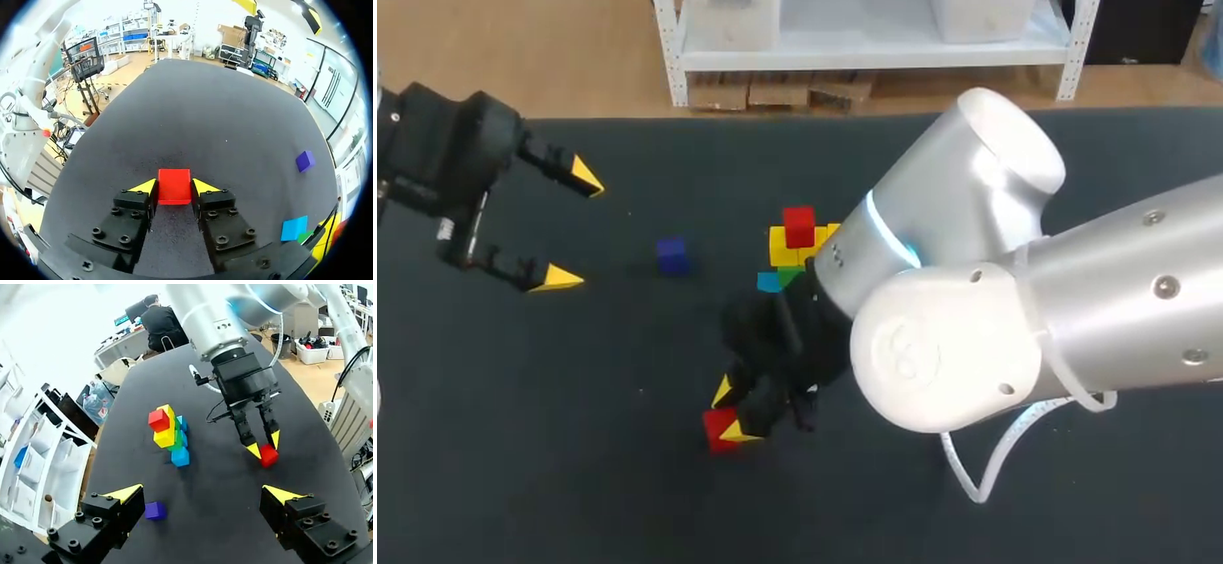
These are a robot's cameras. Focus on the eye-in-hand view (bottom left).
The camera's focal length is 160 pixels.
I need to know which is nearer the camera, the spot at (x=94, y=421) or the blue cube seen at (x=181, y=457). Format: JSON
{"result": "blue cube seen at (x=181, y=457)"}
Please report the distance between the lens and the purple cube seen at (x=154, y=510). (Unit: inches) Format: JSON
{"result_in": 10.8}
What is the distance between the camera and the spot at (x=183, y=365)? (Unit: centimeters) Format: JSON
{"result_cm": 65.4}
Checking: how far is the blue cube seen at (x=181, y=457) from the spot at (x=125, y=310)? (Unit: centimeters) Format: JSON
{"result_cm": 316.8}
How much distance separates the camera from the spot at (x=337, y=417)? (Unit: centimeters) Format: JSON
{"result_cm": 46.1}
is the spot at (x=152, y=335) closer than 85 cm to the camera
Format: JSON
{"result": false}
